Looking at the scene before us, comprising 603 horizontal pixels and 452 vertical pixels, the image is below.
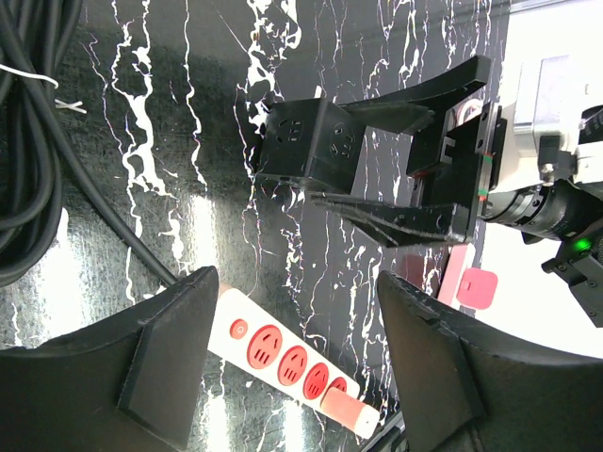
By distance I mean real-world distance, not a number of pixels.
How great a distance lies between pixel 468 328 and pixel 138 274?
213 mm

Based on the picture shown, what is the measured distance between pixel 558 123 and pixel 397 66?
0.948ft

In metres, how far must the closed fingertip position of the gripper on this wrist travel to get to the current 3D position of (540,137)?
0.14

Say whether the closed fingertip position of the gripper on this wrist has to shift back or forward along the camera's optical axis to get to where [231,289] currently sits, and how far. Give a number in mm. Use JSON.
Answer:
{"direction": "forward", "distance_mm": 113}

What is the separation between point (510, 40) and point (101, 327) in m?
0.89

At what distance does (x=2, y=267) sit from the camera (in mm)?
175

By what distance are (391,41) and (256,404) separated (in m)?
0.41

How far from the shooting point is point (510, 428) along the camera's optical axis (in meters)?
0.06

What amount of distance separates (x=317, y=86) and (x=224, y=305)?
211 millimetres

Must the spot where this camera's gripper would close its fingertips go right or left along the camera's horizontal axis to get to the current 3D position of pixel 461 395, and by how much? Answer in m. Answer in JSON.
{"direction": "right", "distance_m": 0.034}

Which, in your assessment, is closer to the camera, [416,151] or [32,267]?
[32,267]

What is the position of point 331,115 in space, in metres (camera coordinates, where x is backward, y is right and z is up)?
(-0.262, 0.020, 0.081)

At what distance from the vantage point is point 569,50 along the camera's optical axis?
672mm

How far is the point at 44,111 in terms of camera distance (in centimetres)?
17.1

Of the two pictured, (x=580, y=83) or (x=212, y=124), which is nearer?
(x=580, y=83)

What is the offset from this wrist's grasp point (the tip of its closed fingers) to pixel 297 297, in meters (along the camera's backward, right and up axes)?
(-0.210, -0.004, -0.047)

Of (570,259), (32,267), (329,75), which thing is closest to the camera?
(32,267)

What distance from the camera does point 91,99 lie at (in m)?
0.20

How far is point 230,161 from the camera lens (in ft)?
0.91

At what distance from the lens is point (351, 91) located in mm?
372

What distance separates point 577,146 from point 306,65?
8.64 inches

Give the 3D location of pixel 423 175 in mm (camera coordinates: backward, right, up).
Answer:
(-302, 99, 44)

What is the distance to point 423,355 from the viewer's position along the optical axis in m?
0.10

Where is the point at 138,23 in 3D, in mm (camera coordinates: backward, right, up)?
(-216, -98, 123)

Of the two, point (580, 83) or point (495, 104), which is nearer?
point (580, 83)

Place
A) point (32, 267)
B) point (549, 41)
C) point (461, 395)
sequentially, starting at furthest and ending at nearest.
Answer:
point (549, 41) → point (32, 267) → point (461, 395)

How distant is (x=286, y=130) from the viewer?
0.28 metres
